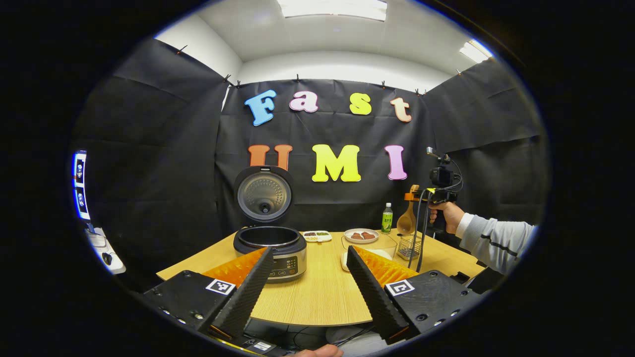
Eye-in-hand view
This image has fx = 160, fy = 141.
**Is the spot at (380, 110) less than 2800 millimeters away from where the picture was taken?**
Yes.

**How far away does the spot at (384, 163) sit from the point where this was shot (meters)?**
Approx. 1.148 meters.

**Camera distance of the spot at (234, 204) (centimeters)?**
Approx. 107.7 centimeters.

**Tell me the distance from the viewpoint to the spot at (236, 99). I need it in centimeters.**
Approx. 110.8 centimeters.

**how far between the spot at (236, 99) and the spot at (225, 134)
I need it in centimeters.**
Approx. 41.0 centimeters.

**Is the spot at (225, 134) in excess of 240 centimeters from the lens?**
No.

